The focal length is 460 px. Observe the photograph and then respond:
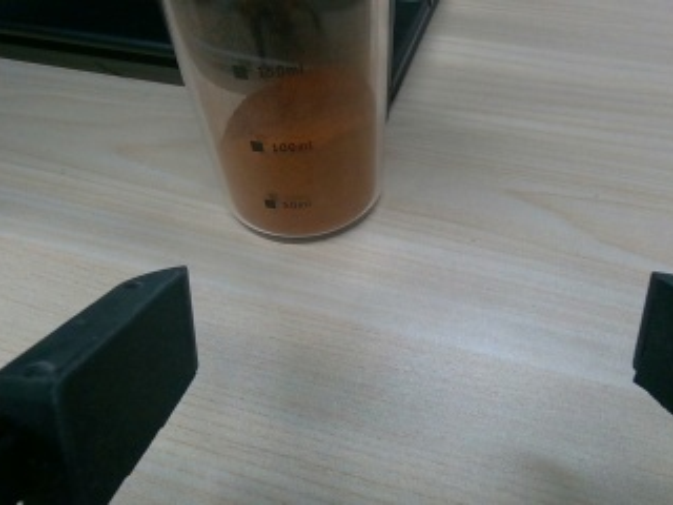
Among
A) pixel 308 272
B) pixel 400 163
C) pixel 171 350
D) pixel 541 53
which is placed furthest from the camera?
pixel 541 53

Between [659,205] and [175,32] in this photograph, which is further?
[659,205]

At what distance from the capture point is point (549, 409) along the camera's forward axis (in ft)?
0.51

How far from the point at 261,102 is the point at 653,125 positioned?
234mm

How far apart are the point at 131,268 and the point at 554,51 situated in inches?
12.08

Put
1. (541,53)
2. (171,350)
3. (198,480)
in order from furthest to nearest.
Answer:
(541,53), (198,480), (171,350)

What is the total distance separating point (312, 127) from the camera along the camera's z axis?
0.563 ft

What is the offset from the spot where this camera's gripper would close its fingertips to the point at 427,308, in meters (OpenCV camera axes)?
(0.020, 0.014, 0.074)

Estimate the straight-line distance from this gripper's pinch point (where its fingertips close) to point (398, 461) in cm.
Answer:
7.0

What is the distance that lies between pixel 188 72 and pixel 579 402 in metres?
0.18

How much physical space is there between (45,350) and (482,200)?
0.20m

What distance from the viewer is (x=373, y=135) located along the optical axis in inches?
7.53

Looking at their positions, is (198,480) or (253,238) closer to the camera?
(198,480)

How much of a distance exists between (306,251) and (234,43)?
90mm

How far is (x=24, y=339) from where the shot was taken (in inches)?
7.32

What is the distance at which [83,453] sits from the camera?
0.06 meters

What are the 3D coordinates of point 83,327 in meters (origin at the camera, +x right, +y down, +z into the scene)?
(-0.037, 0.011, 0.069)

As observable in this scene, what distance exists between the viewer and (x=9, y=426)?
0.190 ft

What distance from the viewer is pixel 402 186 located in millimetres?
233

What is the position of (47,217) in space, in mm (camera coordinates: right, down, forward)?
(-139, -17, 229)

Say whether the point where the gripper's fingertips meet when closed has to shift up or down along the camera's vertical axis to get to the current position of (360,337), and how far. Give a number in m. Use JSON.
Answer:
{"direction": "down", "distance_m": 0.025}

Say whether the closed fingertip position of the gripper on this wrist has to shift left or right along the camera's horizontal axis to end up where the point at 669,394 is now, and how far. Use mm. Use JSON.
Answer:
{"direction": "right", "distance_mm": 46}

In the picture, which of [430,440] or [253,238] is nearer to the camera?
[430,440]

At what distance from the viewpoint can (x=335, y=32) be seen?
152mm

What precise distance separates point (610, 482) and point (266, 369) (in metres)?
0.12

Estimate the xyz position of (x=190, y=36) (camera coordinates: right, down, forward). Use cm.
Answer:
(-4.8, -7.2, 15.6)

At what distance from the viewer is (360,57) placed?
0.536 ft
